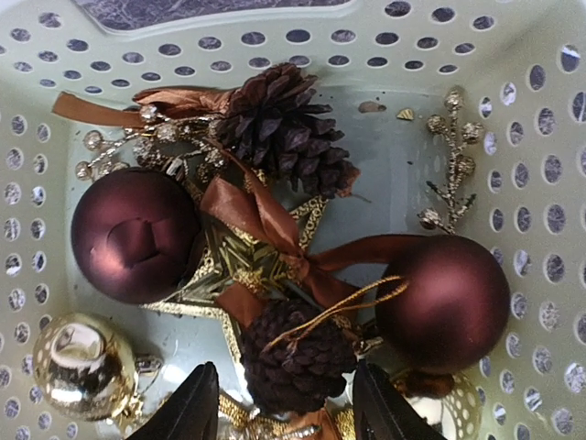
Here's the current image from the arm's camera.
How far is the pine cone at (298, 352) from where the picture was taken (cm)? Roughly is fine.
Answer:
9 cm
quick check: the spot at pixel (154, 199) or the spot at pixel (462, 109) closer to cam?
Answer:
the spot at pixel (154, 199)
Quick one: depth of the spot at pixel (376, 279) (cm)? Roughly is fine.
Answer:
12 cm
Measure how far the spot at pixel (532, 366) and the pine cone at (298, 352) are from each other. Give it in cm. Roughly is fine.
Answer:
8 cm
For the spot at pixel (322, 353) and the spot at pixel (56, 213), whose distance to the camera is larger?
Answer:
the spot at pixel (56, 213)
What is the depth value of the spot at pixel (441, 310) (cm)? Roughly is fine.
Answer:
9 cm
